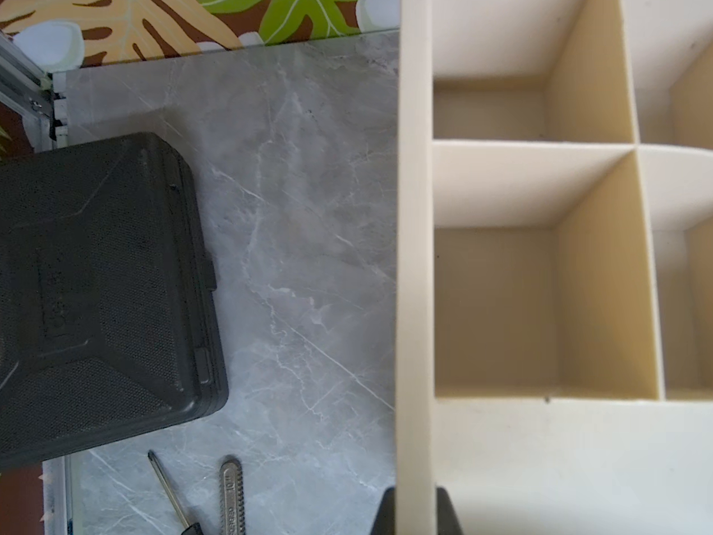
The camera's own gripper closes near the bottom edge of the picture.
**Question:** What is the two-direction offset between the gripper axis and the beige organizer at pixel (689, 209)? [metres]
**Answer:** It's 0.105 m to the right and 0.052 m up.

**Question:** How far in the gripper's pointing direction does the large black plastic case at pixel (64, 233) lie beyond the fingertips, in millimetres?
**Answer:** 230 mm or so.

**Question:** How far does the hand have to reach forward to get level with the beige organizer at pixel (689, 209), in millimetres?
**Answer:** That'd be 79 mm.

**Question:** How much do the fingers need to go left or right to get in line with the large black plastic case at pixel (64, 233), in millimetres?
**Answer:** Approximately 278 mm to the left.

